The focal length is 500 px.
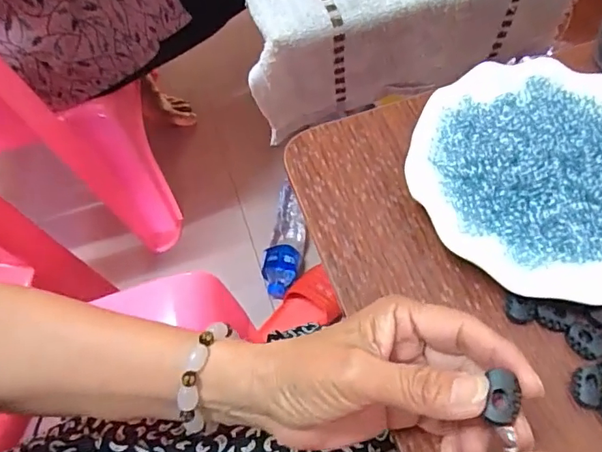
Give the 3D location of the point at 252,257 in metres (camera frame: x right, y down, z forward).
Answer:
(-0.087, 0.057, 0.945)

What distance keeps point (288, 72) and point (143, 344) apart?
31.4cm

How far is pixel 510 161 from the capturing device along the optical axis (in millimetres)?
310

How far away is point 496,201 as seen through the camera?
0.312m

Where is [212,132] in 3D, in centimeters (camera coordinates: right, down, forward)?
(-18.1, -19.4, 104.7)

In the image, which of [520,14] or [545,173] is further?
[520,14]

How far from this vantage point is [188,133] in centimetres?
104.2

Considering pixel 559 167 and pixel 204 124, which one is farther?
pixel 204 124

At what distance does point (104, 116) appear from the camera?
68.8 cm

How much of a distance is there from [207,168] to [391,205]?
77.3 centimetres

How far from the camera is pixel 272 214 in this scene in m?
0.945

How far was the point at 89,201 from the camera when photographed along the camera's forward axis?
94.9 cm

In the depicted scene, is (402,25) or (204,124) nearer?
(402,25)

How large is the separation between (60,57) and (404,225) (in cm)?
46.8

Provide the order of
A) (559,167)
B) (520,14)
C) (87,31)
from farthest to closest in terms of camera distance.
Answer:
(87,31) → (520,14) → (559,167)

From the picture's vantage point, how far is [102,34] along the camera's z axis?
60.0cm

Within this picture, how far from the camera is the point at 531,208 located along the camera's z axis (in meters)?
0.306

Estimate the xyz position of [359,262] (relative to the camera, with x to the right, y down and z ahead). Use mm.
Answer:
(39, 24, 333)

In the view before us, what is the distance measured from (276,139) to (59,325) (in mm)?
309

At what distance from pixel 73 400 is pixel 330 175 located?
211 millimetres

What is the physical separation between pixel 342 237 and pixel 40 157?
688 mm

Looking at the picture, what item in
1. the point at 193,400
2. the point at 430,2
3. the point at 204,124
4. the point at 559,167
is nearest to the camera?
the point at 193,400

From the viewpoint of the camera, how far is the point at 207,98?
3.292 ft
